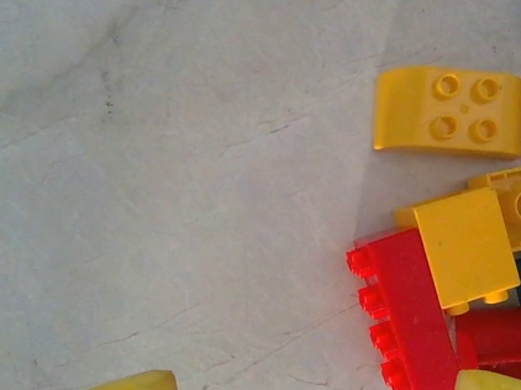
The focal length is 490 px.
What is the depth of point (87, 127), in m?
0.195
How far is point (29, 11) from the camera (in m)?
0.194
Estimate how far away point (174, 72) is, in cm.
19.9
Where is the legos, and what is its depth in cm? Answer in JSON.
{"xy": [462, 243], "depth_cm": 17.6}
